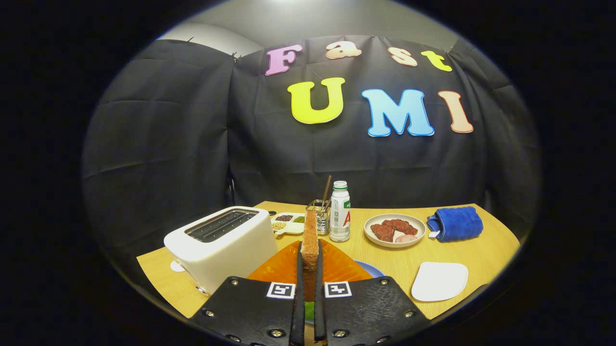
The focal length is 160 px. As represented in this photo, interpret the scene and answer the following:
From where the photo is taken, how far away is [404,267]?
0.862 feet

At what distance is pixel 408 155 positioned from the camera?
2.152ft

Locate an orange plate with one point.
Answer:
[337, 269]

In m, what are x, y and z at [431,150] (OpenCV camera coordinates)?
(0.609, -0.143, 0.609)

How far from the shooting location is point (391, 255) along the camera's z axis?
328mm

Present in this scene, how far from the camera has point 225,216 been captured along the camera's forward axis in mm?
277

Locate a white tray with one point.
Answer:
(439, 281)

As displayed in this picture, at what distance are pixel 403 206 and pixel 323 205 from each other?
47.5cm

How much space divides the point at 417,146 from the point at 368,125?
0.923 ft

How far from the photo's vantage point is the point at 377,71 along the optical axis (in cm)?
61.5

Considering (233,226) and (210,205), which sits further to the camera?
(210,205)

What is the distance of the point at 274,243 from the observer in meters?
0.31

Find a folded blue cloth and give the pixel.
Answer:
(456,223)

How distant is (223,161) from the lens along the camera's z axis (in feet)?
2.83

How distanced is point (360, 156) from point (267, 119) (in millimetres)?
564

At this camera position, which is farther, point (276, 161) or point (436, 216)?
point (276, 161)

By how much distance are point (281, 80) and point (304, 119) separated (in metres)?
0.36

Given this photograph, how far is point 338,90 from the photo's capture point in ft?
2.30

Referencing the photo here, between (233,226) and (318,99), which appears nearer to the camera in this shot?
(233,226)

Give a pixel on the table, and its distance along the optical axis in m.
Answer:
(385, 256), 0.328 m

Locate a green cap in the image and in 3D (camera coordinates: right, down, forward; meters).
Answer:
[340,186], at (0.075, 0.036, 0.409)

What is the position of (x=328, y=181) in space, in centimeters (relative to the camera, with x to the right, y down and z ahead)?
(5.8, 2.9, 56.7)
